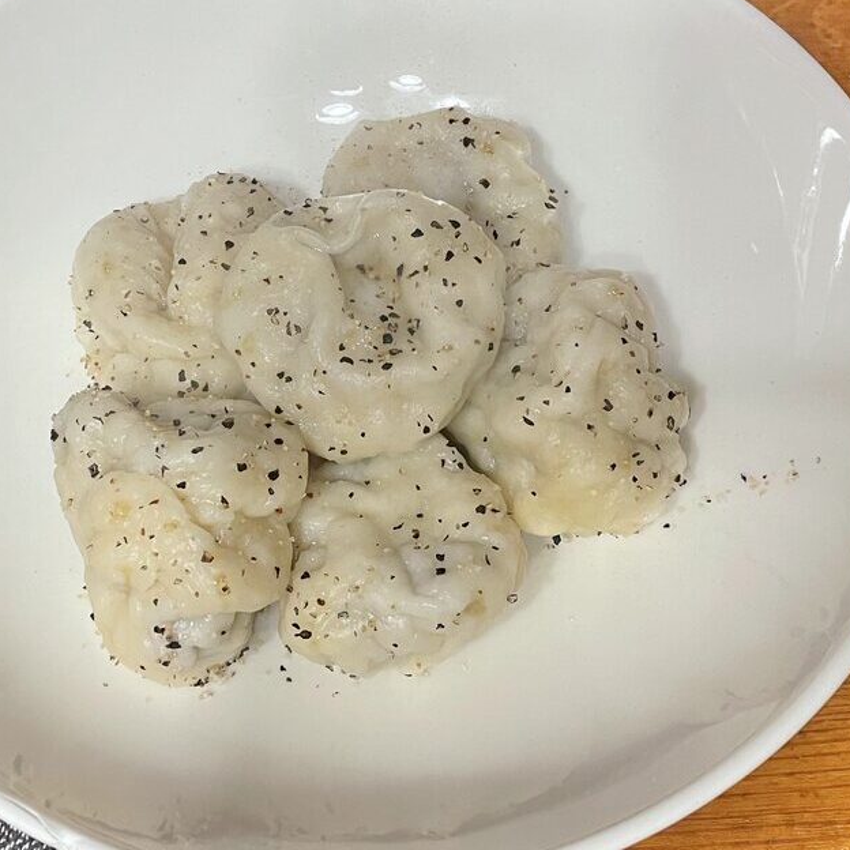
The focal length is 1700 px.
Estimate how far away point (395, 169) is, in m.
0.365
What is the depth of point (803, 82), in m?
0.359
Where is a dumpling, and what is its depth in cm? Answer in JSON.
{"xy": [177, 523], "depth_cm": 32.2}
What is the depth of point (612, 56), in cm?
38.6
